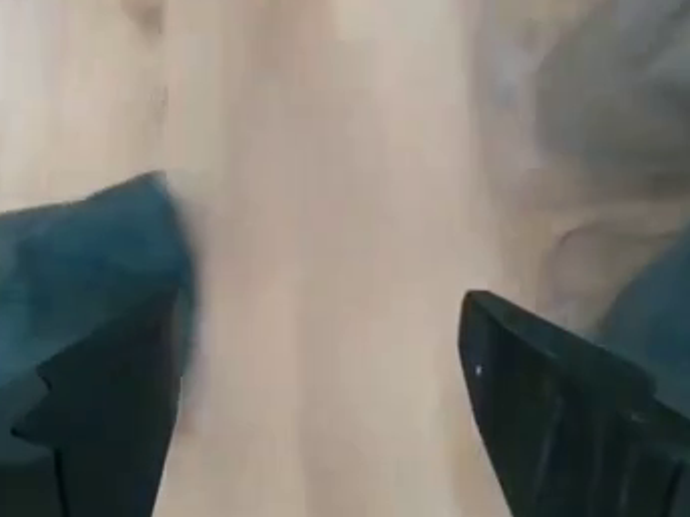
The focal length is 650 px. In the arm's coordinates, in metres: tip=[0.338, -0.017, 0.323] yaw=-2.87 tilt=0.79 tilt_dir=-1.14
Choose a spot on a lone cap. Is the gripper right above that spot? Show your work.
Lone cap: at (55, 283)
Spot straight below the gripper: (361, 469)
Offset right in the image ≈ -0.199 m
Offset up in the image ≈ 0.117 m
Image right, in the arm's axes = (cos(yaw), sin(yaw)) = (cos(-2.87), sin(-2.87)) = (-0.963, -0.268)
Image up, in the arm's axes = (-sin(yaw), cos(yaw)) = (0.268, -0.963)
Move = offset right * image right + offset up * image up = -0.199 * (-0.963, -0.268) + 0.117 * (0.268, -0.963) = (0.223, -0.059) m
New position = tip + move = (0.338, -0.017) + (0.223, -0.059) = (0.561, -0.076) m
Length of the move = sqrt(0.223^2 + (-0.059)^2) = 0.231 m
Lined up (within 0.02 m)? 0.231 >= 0.02, so no
